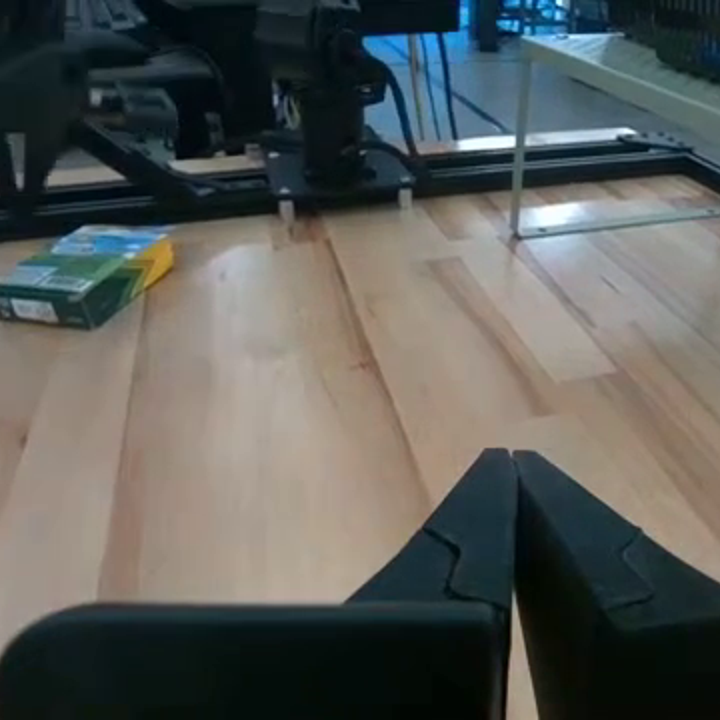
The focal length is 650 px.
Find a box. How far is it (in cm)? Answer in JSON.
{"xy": [75, 283], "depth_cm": 41.0}
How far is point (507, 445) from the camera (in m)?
0.329
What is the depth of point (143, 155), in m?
0.528
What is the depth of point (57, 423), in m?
0.336
